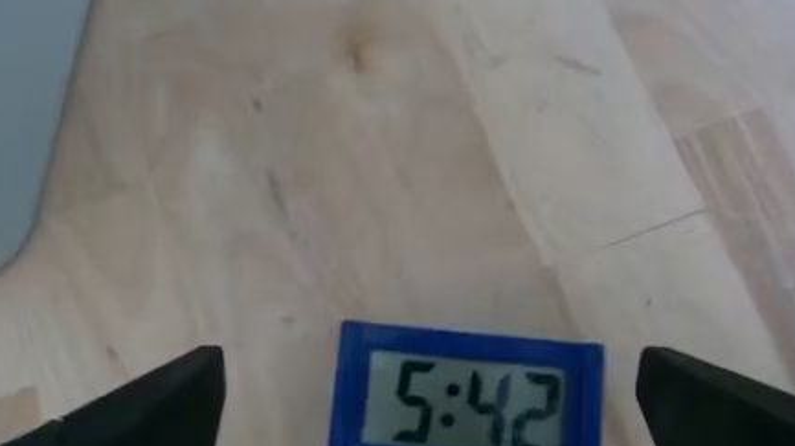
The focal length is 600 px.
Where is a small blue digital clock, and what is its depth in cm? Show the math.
Pixel: (467, 410)
Edge pixels: (332, 396), (599, 421)
Size in pixels = √((599 - 332)² + (421 - 396)²) = 268 px
Real size ≈ 6.2 cm
Depth = focal length · real size / size in pixels = 600 · 6.2 / 268 = 13.9 cm
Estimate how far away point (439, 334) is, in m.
0.144
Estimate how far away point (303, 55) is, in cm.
18.5
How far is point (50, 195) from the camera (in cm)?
18.2
